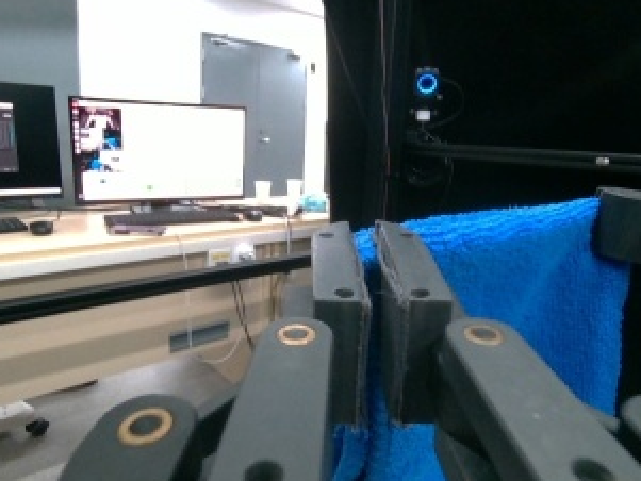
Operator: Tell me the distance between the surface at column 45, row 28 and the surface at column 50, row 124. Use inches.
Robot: They're about 15.4 inches apart.
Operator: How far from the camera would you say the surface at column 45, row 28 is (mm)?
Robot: Roughly 1580 millimetres.
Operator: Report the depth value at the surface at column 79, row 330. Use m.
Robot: Estimated at 1.293 metres.
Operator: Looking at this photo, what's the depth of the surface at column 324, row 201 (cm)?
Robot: It's 194.0 centimetres away.
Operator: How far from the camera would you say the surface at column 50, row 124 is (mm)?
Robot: Roughly 1468 millimetres.
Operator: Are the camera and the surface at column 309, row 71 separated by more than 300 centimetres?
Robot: Yes
